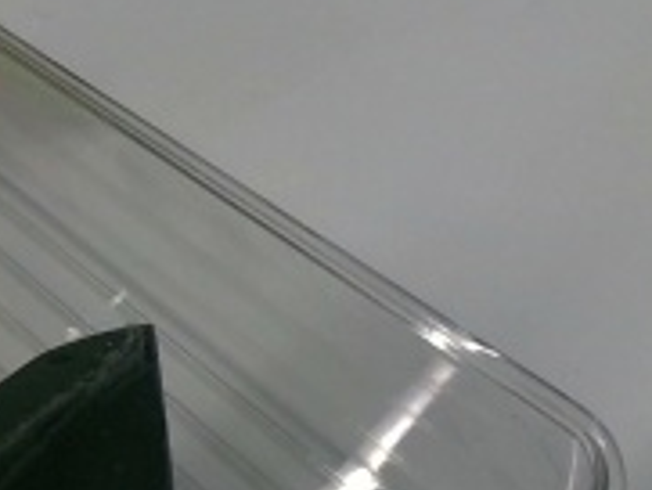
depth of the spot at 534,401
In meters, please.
~0.170 m
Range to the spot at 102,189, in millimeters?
~234 mm
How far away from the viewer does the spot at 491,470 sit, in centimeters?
~16.2 cm
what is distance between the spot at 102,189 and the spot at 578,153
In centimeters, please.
~13.4 cm
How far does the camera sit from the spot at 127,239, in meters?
~0.220 m
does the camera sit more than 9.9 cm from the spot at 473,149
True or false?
true
